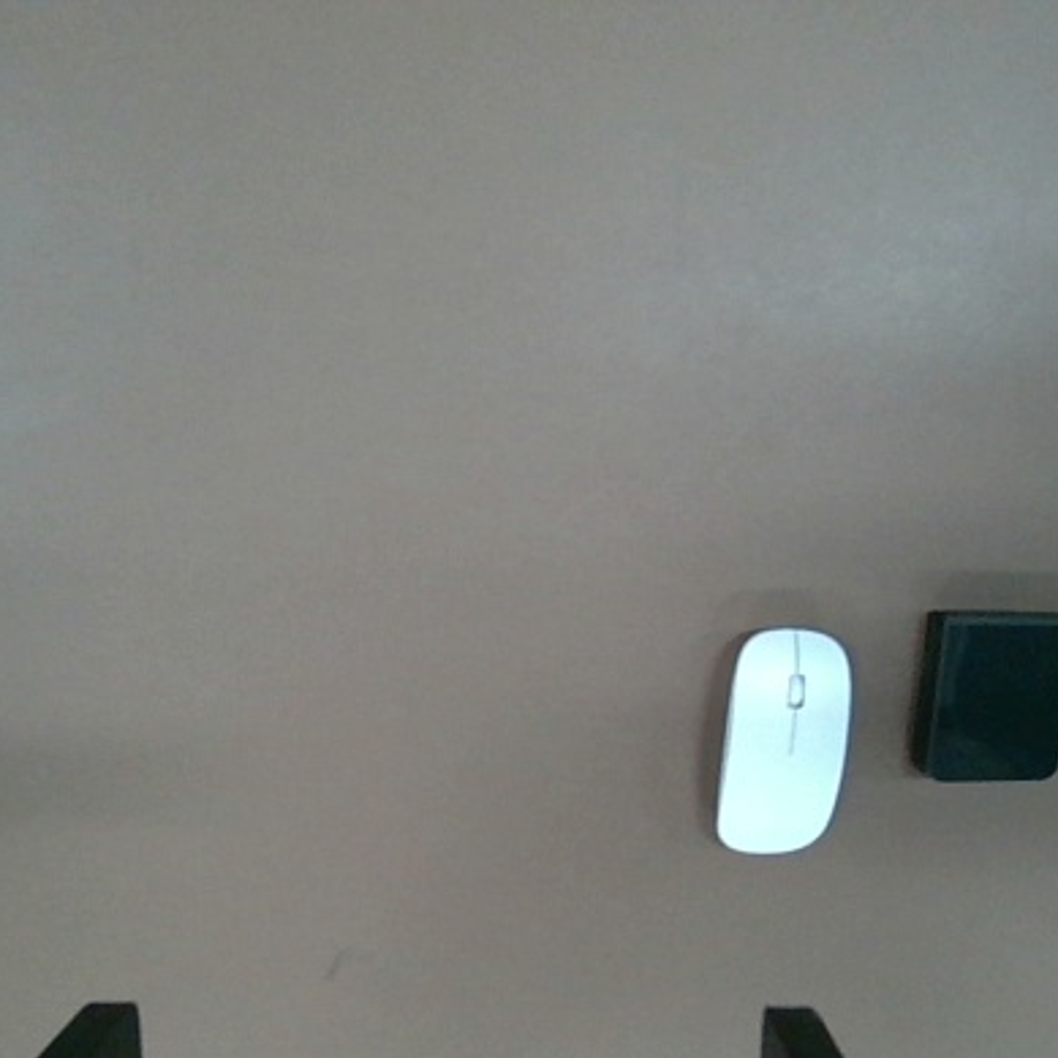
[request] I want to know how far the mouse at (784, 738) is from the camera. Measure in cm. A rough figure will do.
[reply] Around 49 cm.
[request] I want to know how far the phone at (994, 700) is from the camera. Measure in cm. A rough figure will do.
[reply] Around 52 cm.
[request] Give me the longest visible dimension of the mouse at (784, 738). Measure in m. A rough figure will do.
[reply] Around 0.11 m.
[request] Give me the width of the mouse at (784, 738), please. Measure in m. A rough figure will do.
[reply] Around 0.06 m.
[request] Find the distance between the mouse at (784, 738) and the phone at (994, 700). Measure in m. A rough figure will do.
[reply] Around 0.11 m.
